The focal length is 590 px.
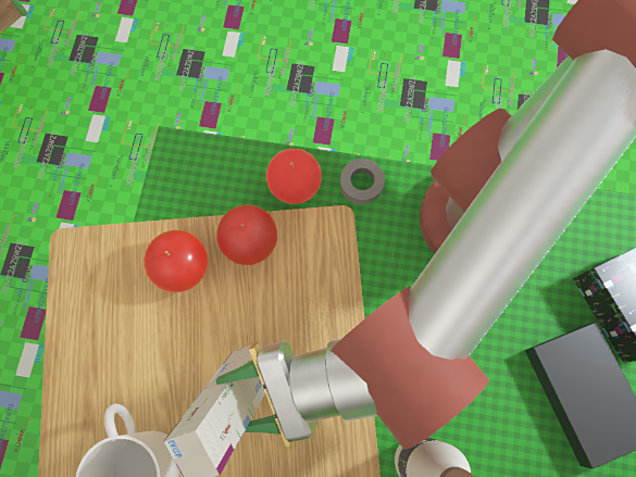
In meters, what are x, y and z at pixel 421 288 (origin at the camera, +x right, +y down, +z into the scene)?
(0.096, 0.046, 0.546)

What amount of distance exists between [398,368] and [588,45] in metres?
0.322

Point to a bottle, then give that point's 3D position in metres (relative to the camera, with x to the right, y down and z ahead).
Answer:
(435, 469), at (0.105, 0.207, 0.528)

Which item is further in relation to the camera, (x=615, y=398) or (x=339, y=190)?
(x=339, y=190)

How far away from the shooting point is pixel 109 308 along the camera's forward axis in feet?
2.504

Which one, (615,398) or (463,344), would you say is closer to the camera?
(463,344)

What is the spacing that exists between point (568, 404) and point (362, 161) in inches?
15.36

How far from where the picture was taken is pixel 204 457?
1.757ft

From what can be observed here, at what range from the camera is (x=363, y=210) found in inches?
31.17

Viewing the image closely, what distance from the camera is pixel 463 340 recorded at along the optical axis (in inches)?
20.85

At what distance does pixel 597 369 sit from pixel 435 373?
285mm

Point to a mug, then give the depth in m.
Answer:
(128, 463), 0.708 m

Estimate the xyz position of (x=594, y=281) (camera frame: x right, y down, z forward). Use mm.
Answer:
(333, 52, 711)

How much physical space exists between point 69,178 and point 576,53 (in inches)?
60.83

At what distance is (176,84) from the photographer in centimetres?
180.3

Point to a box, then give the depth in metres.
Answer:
(630,301), 0.686 metres

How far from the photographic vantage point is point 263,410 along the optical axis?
0.725 m

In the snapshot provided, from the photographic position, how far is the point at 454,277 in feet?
1.717

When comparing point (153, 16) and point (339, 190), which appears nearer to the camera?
point (339, 190)

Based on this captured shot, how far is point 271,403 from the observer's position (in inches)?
23.96
